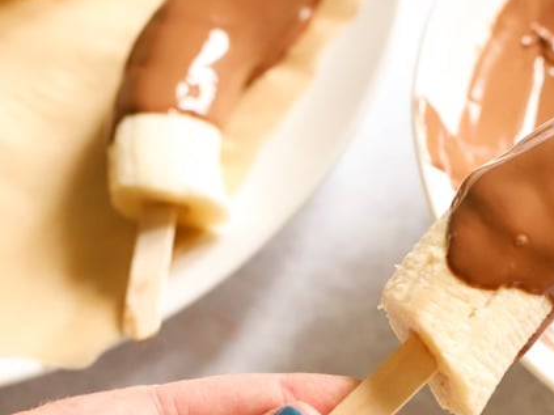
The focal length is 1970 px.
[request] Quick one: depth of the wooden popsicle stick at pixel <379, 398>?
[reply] 41.1 cm
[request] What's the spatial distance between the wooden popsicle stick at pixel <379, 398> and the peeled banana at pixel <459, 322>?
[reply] 2.4 cm
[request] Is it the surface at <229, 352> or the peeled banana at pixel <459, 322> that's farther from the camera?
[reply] the surface at <229, 352>
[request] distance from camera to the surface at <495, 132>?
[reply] 51.0 cm
